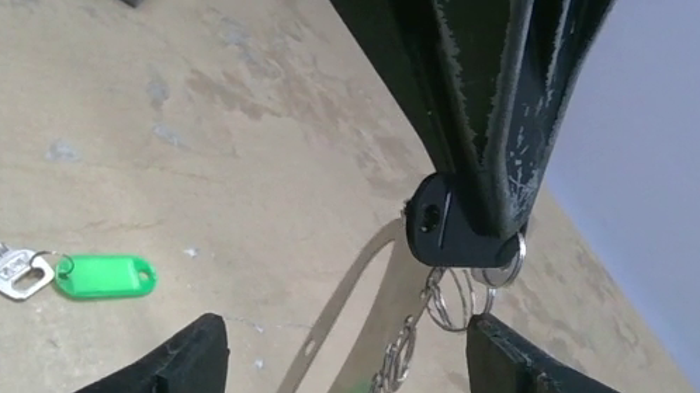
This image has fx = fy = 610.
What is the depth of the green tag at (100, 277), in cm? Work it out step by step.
Physical size: about 4.6 cm
Edge pixels: (55, 277), (155, 277)
Size in pixels = 155 - 55 = 100 px
Distance from the camera = focal length * physical size / size in pixels = 610 * 4.6 / 100 = 28.1 cm
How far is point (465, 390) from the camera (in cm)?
39.9
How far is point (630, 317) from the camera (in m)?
0.619
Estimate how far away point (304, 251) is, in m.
0.383
